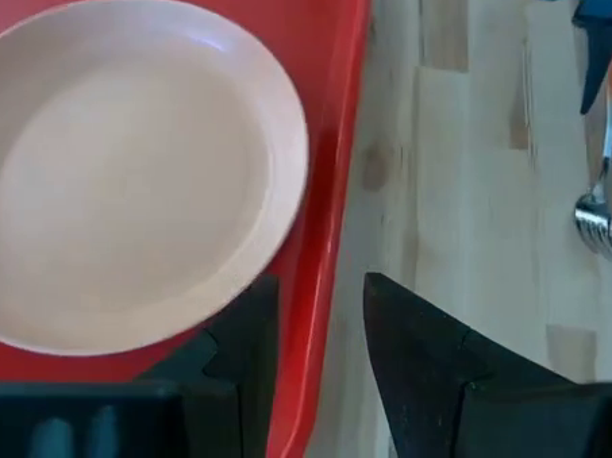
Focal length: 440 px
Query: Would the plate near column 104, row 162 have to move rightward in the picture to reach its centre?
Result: Yes
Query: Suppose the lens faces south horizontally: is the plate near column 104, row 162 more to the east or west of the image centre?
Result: East
